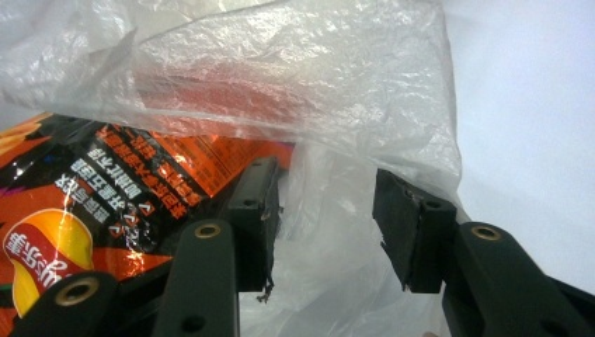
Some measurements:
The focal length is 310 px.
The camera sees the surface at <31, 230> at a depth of 0.12 meters.
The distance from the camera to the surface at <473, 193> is 0.20 meters.
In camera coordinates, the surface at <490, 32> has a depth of 0.29 meters.
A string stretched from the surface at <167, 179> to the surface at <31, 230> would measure 0.06 meters.
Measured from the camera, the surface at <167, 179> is 0.15 meters away.
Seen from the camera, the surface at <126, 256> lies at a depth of 0.13 meters.
